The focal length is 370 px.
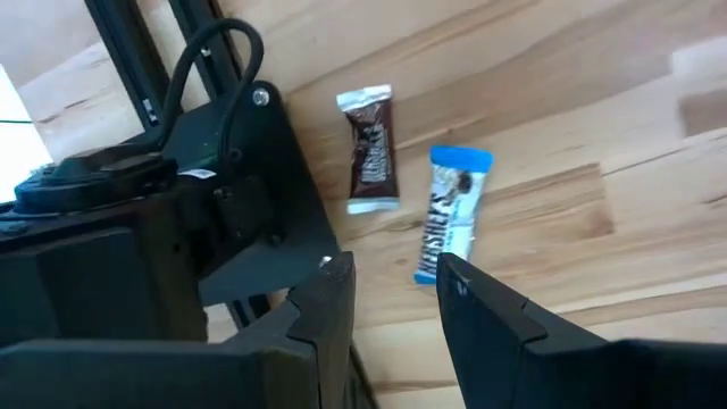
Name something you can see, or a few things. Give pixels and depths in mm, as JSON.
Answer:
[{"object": "black frame rail", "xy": [125, 68], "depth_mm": 229}]

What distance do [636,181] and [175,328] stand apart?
0.759 ft

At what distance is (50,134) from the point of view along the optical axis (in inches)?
11.15

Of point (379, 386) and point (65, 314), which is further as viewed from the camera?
point (379, 386)

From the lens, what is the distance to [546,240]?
219mm

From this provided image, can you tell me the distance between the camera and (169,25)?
232 millimetres

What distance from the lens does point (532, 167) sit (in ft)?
0.69

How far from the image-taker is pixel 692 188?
19.3cm

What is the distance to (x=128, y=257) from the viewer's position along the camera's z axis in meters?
0.10

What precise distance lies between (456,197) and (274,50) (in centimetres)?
14.1

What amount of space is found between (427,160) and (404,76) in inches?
1.98

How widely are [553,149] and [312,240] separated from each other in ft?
0.49

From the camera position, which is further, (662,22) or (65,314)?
(662,22)

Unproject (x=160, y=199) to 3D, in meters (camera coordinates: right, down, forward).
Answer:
(-0.070, -0.003, 0.124)

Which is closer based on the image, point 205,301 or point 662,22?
point 662,22

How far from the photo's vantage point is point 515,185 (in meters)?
0.21

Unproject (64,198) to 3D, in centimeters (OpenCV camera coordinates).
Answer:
(-9.4, -0.3, 11.3)

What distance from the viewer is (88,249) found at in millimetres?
99
